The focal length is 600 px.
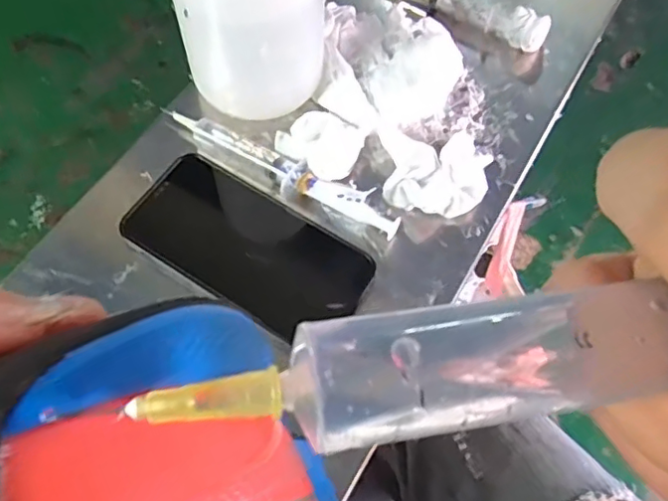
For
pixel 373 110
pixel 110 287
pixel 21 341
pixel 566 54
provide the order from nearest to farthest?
pixel 21 341, pixel 110 287, pixel 373 110, pixel 566 54

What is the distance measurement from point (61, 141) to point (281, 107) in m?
0.167

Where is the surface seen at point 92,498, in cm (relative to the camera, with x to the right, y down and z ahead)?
(-3.1, 3.2, 7.8)

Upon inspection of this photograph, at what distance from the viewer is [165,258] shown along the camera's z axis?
358 millimetres

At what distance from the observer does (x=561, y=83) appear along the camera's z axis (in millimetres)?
444

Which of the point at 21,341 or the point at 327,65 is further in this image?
the point at 327,65

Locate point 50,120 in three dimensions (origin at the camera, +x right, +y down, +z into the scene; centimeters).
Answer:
(-21.1, -9.7, 45.1)

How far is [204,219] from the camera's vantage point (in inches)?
14.76

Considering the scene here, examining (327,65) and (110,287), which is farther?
(327,65)

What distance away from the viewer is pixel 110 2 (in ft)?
1.666

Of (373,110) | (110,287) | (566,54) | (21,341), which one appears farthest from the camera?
(566,54)

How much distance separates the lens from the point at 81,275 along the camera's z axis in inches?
14.41

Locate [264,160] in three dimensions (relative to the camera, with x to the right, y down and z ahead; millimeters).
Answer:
(-45, -58, 393)

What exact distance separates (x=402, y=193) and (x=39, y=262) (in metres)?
0.229

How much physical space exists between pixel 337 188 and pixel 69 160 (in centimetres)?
20.3

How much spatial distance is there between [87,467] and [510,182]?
0.368m

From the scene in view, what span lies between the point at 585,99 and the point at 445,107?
1.060 m

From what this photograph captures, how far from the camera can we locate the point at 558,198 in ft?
4.324

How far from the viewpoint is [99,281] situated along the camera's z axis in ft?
1.195

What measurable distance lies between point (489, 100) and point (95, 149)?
28.7cm

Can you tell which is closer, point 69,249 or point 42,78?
point 69,249

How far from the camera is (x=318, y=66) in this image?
1.333 ft

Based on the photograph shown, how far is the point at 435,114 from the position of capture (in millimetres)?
420
